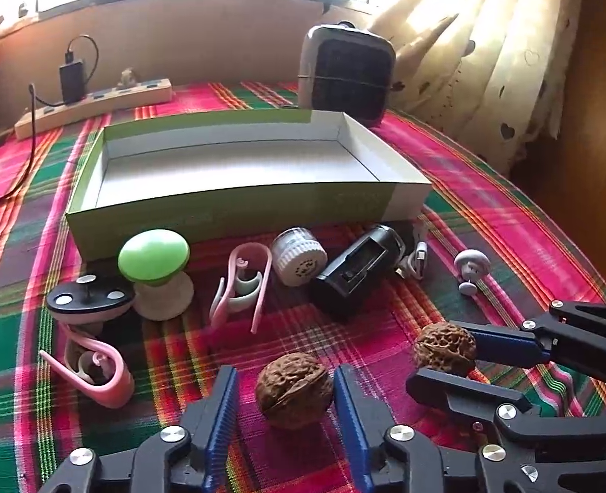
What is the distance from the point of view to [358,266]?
0.517 feet

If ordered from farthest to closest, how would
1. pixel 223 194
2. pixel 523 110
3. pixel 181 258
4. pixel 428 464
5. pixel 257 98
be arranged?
pixel 523 110
pixel 257 98
pixel 223 194
pixel 181 258
pixel 428 464

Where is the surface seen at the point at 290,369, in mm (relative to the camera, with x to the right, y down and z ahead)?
(-4, 44, 107)

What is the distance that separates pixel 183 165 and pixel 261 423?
21.4cm

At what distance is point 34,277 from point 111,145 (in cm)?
14.9

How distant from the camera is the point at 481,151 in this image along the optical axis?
0.839m

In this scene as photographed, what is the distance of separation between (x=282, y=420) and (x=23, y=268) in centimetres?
18.5

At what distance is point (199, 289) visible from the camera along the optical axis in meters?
0.155

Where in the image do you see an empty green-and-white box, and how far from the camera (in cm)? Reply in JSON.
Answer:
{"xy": [235, 212], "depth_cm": 17.4}

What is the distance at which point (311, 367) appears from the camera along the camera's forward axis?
0.109 meters

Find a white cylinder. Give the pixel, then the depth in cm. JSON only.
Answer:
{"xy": [299, 263], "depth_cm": 15.4}

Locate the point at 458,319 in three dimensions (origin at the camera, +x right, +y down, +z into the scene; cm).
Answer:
(9.5, 4.1, 17.0)

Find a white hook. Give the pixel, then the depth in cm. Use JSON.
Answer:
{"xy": [471, 268], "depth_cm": 18.6}

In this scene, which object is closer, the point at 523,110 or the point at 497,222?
the point at 497,222

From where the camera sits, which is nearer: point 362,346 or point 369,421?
point 369,421

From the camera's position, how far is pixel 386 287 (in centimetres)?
18.0

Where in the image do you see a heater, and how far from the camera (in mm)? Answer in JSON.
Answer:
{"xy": [347, 75], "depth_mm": 340}

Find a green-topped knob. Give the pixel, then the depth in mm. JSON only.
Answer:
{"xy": [156, 263], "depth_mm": 124}

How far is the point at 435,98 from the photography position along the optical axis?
719mm

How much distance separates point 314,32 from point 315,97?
8.5 cm

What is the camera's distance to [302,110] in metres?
0.295

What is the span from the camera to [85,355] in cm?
10.3
